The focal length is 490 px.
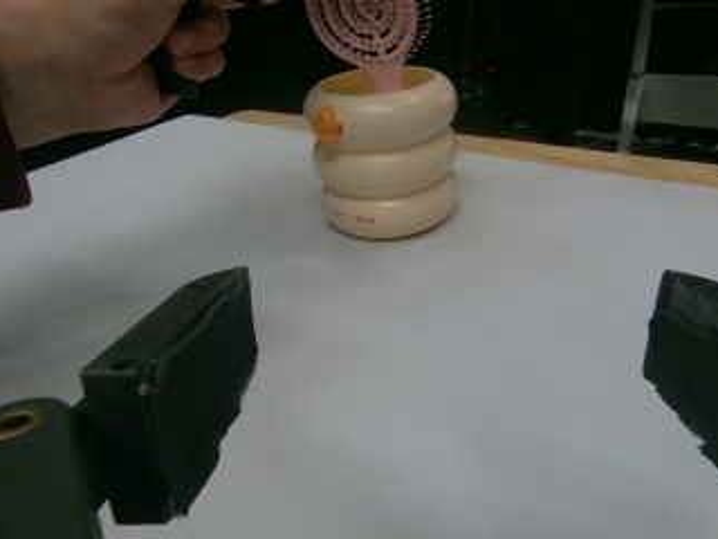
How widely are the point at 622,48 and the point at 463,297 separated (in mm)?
1713

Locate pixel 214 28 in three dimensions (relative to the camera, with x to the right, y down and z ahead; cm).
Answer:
(-7.2, -12.0, 24.9)

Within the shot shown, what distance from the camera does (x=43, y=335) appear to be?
1.003 ft

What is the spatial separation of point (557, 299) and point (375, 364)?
11.0cm

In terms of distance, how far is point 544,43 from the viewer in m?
1.65

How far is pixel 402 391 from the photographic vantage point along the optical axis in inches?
9.04

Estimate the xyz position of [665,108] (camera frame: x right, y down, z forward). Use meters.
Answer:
(0.961, -0.503, 1.443)

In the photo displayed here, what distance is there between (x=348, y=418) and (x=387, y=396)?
21 millimetres

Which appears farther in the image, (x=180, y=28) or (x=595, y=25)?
(x=595, y=25)

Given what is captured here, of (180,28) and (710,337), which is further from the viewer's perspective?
(180,28)

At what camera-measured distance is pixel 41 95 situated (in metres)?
0.23

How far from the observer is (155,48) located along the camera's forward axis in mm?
254

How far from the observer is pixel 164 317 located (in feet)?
0.26

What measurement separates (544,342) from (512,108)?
1958 mm

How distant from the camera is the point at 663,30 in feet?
4.92

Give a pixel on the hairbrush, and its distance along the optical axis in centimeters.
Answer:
(369, 30), 28.9 centimeters

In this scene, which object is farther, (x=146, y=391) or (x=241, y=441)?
(x=241, y=441)

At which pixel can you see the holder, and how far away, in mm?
(384, 151), 306 mm

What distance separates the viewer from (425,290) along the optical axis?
29.1cm
